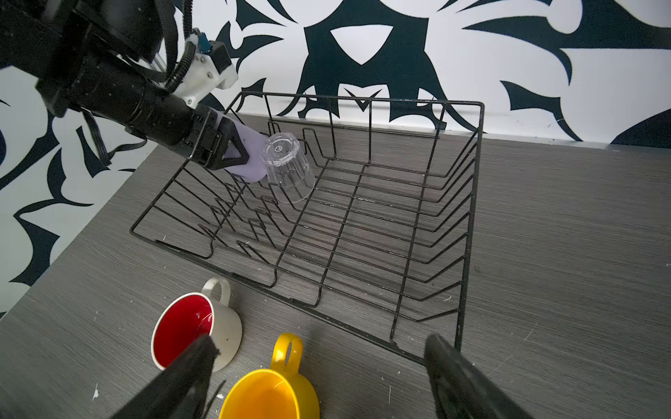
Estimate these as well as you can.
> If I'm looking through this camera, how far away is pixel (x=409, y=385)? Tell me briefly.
The depth of pixel (x=409, y=385) is 28.0 centimetres.
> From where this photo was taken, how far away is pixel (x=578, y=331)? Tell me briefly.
The depth of pixel (x=578, y=331) is 27.5 centimetres.
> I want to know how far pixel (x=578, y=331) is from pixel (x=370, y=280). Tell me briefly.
The direct distance between pixel (x=578, y=331) and pixel (x=370, y=280) works out to 24.4 centimetres.
